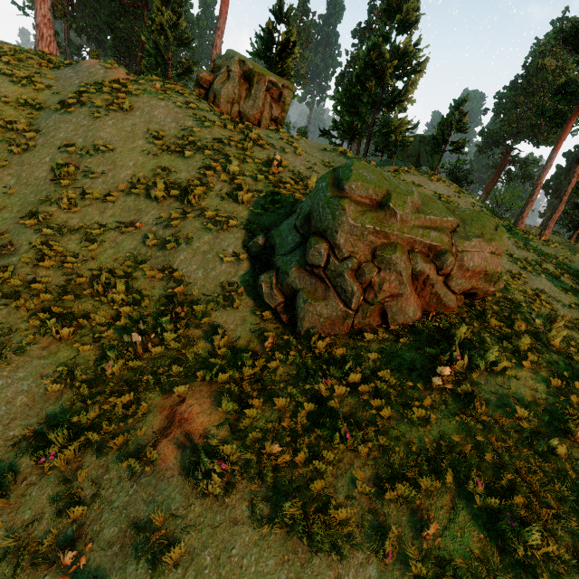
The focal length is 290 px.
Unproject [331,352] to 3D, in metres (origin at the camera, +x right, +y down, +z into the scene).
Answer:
(0.95, 1.42, 6.54)

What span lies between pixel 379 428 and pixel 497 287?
5.32m

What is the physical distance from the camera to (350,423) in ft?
17.8

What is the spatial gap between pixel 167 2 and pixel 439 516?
5076 cm

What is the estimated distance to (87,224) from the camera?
8375mm

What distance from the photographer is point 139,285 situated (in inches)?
298

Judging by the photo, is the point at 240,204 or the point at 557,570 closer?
the point at 557,570

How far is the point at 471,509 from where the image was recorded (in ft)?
14.9

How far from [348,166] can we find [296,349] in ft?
14.5

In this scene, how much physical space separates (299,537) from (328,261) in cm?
478

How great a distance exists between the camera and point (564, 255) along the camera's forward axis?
830 inches

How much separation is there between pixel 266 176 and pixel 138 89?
6674mm

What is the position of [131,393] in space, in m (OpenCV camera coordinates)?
(-3.08, 2.04, 5.66)

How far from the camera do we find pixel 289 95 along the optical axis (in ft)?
47.0

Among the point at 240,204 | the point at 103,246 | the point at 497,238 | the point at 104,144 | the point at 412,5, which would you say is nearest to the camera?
the point at 497,238

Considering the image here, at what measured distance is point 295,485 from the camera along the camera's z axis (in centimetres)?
464

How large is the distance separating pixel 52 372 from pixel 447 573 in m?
7.67

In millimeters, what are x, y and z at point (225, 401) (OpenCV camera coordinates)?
(-1203, 2108, 5461)

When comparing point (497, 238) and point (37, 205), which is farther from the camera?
point (37, 205)

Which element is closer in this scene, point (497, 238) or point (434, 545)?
point (434, 545)

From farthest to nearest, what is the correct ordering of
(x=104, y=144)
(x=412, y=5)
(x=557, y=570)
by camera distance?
(x=412, y=5) > (x=104, y=144) > (x=557, y=570)

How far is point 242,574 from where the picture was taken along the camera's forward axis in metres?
4.11

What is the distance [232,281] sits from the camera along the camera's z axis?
7793 millimetres
